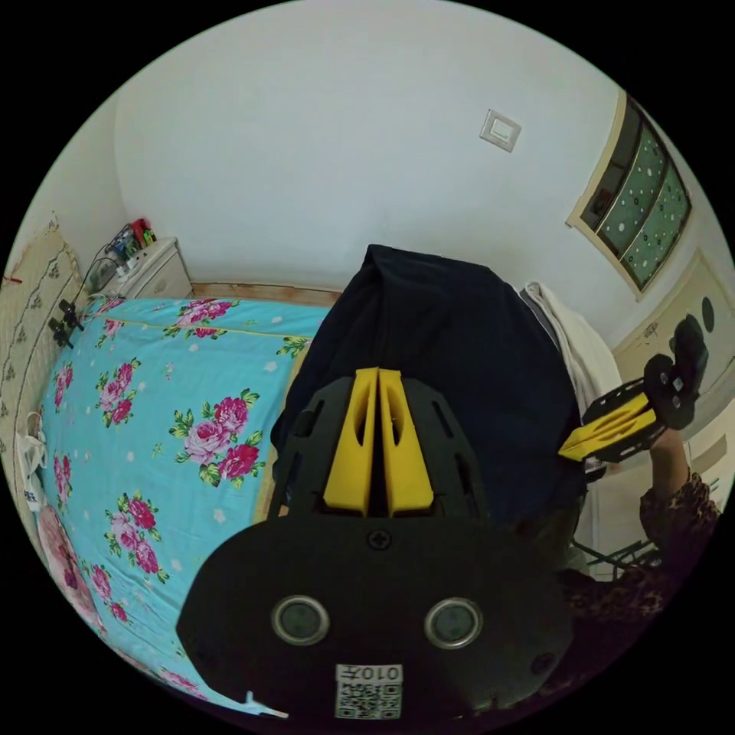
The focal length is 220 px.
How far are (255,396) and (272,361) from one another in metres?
0.12

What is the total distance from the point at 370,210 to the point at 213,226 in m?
0.95

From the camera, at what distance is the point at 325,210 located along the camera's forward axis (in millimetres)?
955

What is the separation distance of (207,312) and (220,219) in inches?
30.66

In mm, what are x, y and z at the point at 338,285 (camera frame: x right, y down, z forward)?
(-220, -624, 1433)

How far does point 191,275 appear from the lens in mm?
1173

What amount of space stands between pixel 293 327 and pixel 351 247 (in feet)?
2.63

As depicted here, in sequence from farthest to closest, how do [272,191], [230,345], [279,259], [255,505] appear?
[279,259]
[272,191]
[230,345]
[255,505]

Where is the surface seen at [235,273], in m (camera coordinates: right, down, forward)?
(-0.945, -0.711, 1.248)

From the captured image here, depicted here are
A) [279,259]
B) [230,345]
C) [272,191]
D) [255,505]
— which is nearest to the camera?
[255,505]

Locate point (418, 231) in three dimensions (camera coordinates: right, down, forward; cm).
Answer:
(28.9, -83.7, 108.0)

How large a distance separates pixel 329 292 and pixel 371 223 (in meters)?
0.57

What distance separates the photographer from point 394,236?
1112mm

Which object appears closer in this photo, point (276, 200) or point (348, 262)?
point (276, 200)

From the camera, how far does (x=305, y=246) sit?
1149 mm

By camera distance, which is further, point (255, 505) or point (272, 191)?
point (272, 191)

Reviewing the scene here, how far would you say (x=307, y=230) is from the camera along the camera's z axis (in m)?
1.05

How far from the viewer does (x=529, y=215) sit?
87.9 cm

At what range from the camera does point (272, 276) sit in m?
1.31

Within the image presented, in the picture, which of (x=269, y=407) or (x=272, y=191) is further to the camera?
(x=272, y=191)

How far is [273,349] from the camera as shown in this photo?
2.031 feet

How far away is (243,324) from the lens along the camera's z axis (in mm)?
653

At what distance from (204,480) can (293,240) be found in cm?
127.8
